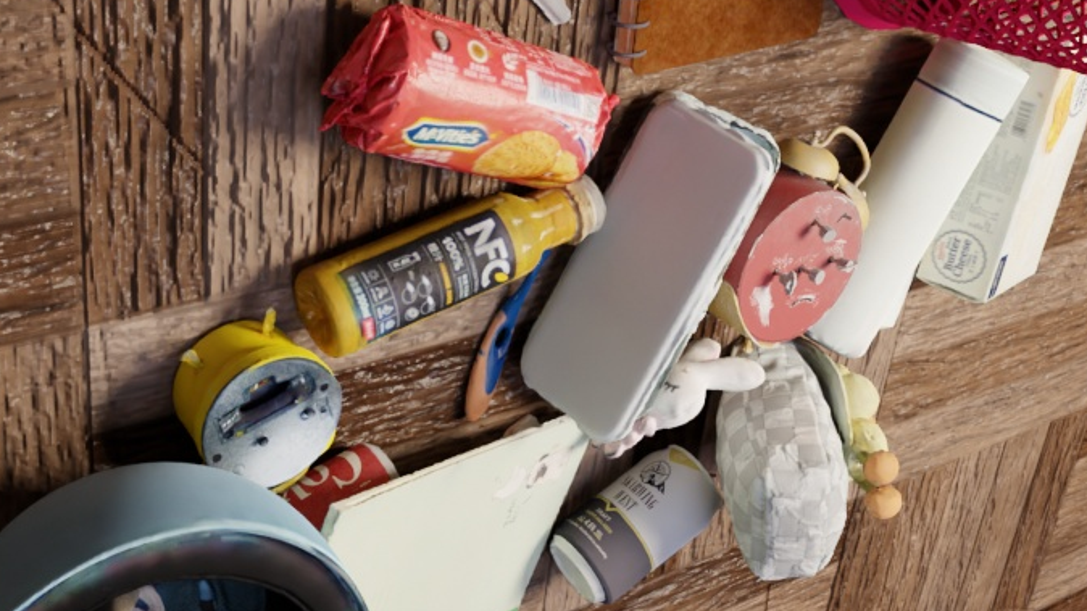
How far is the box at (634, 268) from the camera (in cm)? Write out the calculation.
Edge pixels: (730, 114), (568, 416)
Real size across the line of sight ≈ 20.6 cm
Size in the image = √((730 - 568)² + (416 - 114)²) = 343 px
Focal length ≈ 1480 px
Depth = focal length × real size / size in the image = 1480 × 20.6 / 343 = 88.9 cm
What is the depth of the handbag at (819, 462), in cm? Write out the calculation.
Edge pixels: (804, 342), (804, 578)
Real size across the line of sight ≈ 16.3 cm
Size in the image = 578 - 342 = 236 px
Depth = focal length × real size / size in the image = 1480 × 16.3 / 236 = 102.2 cm
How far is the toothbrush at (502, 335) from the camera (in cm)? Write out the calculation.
Edge pixels: (542, 255), (473, 421)
Real size across the line of sight ≈ 11.2 cm
Size in the image = √((542 - 473)² + (421 - 255)²) = 180 px
Depth = focal length × real size / size in the image = 1480 × 11.2 / 180 = 92.1 cm
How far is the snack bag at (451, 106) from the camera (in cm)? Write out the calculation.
Edge pixels: (336, 64), (601, 142)
Real size across the line of sight ≈ 14.7 cm
Size in the image = √((601 - 336)² + (142 - 64)²) = 276 px
Depth = focal length × real size / size in the image = 1480 × 14.7 / 276 = 78.8 cm
